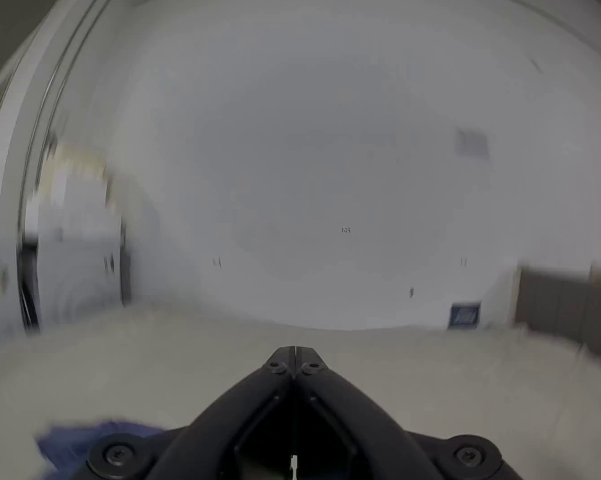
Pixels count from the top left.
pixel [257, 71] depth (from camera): 1.3 meters
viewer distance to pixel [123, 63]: 1.5 meters
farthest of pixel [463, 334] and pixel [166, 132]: pixel [166, 132]
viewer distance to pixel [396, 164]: 1.2 meters
